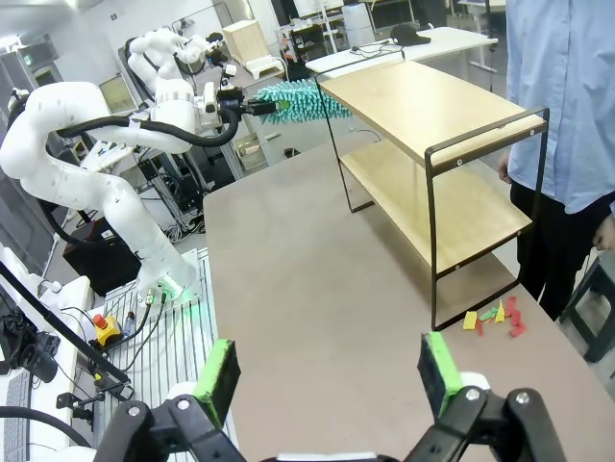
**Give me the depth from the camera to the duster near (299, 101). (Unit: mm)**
That's 852 mm.

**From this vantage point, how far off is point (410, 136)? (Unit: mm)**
Roughly 408 mm from the viewpoint.

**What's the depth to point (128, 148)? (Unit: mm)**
It's 2117 mm away.

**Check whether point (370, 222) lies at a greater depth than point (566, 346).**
yes

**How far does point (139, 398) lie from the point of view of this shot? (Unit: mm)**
Looks like 792 mm.

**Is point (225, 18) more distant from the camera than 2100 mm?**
yes

